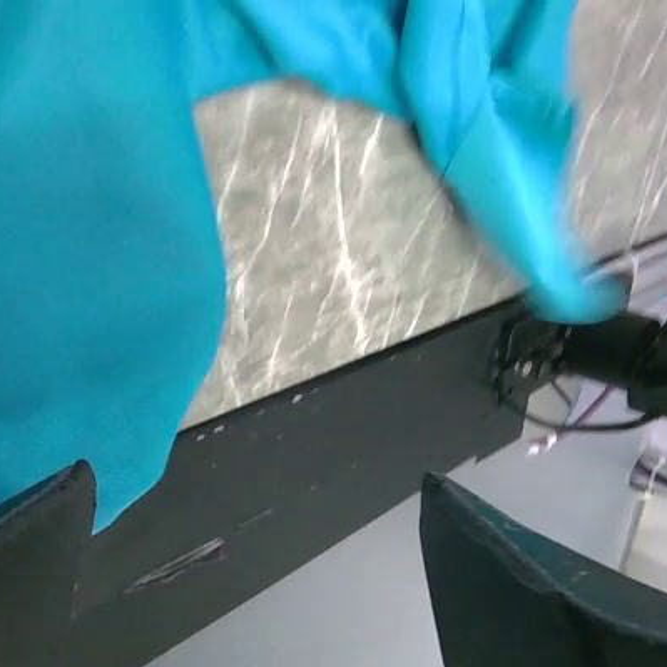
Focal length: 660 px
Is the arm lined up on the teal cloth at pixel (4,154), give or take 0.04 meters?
No.
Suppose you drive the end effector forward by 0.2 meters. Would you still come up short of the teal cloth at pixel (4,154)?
No.
